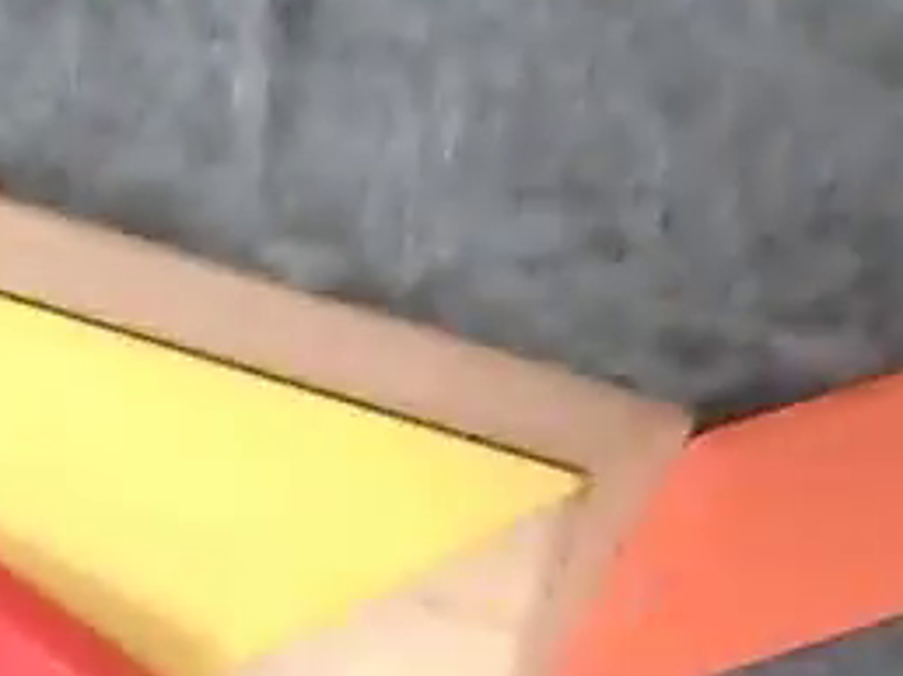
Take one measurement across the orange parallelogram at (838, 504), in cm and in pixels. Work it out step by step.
True size ≈ 2.5 cm
Opposite edges: (805, 404), (877, 620)
Size in pixels = √((877 − 805)² + (620 − 404)²) = 228 px
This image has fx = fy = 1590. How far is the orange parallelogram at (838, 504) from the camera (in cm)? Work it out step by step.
Distance from the camera = focal length × true size / size in pixels = 1590 × 2.5 / 228 = 17.4 cm
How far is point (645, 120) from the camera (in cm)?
17.6
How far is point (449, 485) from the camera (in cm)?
17.9
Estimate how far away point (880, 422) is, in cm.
17.4
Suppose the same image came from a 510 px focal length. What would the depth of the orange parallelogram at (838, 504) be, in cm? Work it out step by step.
Distance from the camera = focal length × true size / size in pixels = 510 × 2.5 / 228 = 5.6 cm
